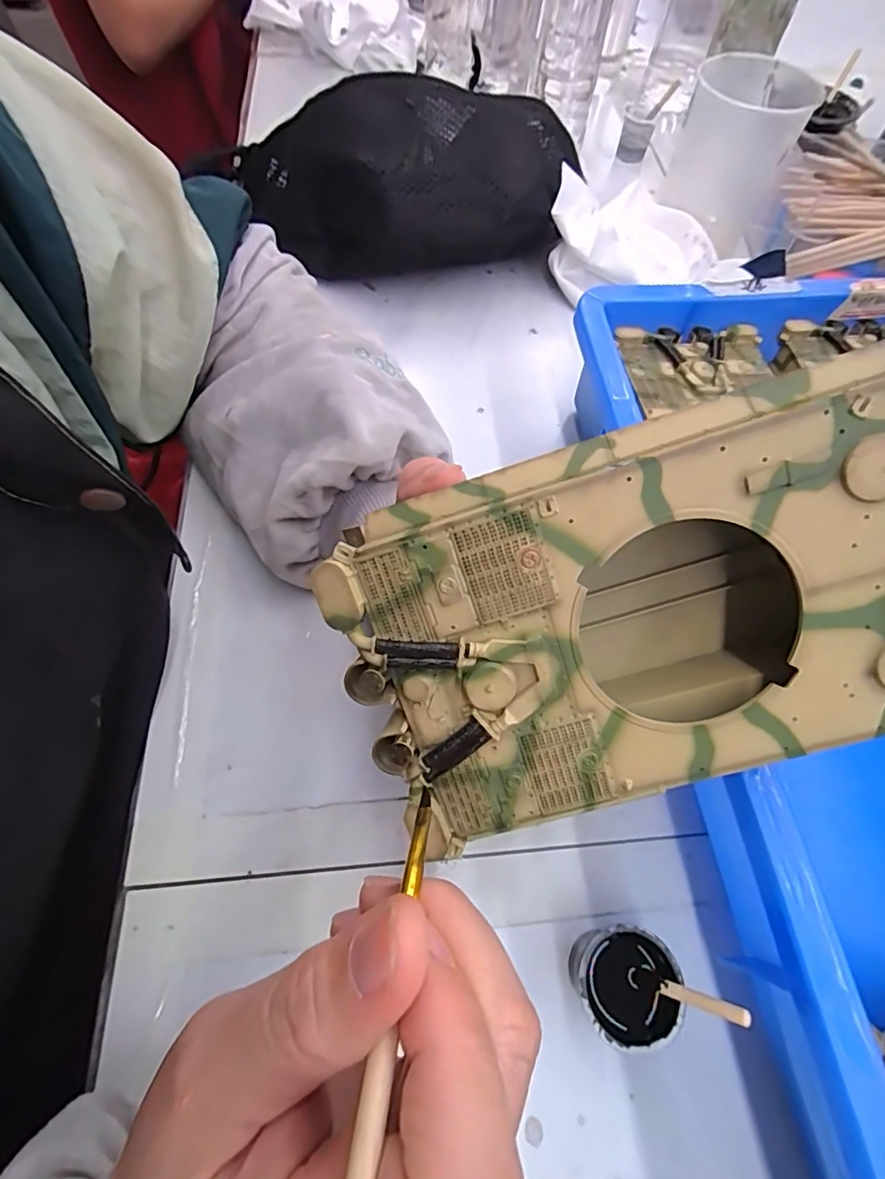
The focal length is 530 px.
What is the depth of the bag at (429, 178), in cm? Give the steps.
Opposite edges: (248, 195), (574, 146)
True size ≈ 23.9 cm
Size in the image = √((574 − 248)² + (195 − 146)²) = 330 px
Depth = focal length × true size / size in the image = 530 × 23.9 / 330 = 38.4 cm
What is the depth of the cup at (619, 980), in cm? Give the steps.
Opposite edges: (626, 926), (626, 1050)
True size ≈ 4.8 cm
Size in the image = 1050 − 926 = 124 px
Depth = focal length × true size / size in the image = 530 × 4.8 / 124 = 20.5 cm
